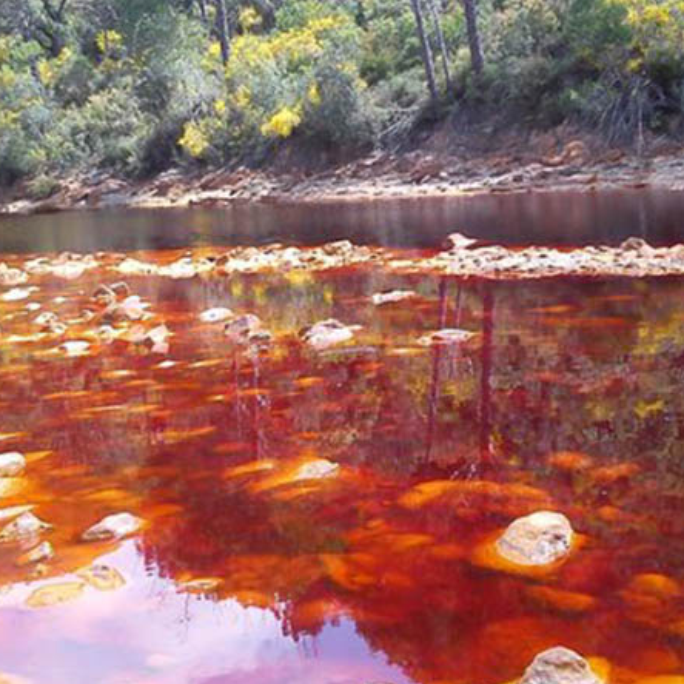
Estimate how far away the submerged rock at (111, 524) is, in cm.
532.0
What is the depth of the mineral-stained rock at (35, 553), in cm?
504.7
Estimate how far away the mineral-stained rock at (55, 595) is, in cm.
462.5
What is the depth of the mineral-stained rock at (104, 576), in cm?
478.5
